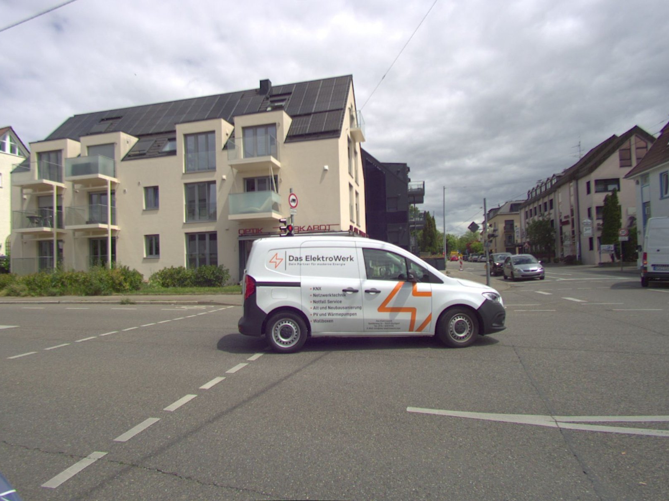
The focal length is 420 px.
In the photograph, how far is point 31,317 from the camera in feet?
38.9

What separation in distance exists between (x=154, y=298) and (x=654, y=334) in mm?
15862

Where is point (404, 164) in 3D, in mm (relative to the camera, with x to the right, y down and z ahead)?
(6548, -7875, 39853)

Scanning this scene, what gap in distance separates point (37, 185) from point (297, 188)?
15.9 metres

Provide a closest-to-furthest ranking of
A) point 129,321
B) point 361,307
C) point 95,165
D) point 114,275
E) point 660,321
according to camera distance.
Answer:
1. point 361,307
2. point 660,321
3. point 129,321
4. point 114,275
5. point 95,165

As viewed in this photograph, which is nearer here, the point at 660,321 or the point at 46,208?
the point at 660,321

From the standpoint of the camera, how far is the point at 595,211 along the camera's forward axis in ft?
154

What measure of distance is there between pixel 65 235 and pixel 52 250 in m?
1.29

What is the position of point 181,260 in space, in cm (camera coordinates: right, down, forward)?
(-859, 57, 2286)

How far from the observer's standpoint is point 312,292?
20.7 feet

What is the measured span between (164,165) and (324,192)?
9.53 meters

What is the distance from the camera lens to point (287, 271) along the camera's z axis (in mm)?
6439

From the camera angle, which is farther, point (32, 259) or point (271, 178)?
point (32, 259)

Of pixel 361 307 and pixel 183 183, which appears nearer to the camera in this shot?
pixel 361 307

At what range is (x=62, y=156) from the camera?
24.6 metres

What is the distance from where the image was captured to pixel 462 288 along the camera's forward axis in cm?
662

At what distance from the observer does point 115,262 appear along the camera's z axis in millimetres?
23648

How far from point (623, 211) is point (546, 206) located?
15.2m

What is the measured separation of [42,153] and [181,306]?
60.1 feet

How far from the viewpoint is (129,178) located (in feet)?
77.6

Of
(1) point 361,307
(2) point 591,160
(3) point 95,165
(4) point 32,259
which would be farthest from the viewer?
(2) point 591,160

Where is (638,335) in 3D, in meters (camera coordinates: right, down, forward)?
(4.68, 1.28, 6.83)

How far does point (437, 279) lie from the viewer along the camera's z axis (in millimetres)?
6625
